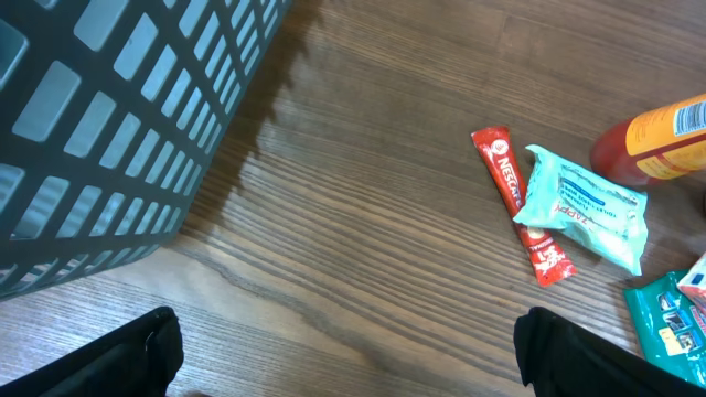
Input: Which direction, left or right, aligns the end effector with the red stick sachet seen at (553, 265)?
[A] right [B] left
Output: A
Input: By how much should the gripper move forward to bring its tips level with the bottle seen at (651, 149)?
[A] 40.0 centimeters [B] 79.1 centimeters [C] 20.2 centimeters [D] 156.3 centimeters
Output: C
Input: Left or right of the claw is the bottle seen at (651, 149)?
[A] right [B] left
Output: A
Input: Tell me whether the jaws would still fall short of the teal packet seen at (577, 204) once pushed 47 centimeters along their axis.
[A] Yes [B] No
Output: B
Input: Is the red stick sachet seen at (553, 265) beyond where the jaws end up after a 10 centimeters advance along their pointing direction?
[A] Yes [B] No
Output: A
Input: Is the teal packet seen at (577, 204) on the gripper's right or left side?
[A] left [B] right
Output: B
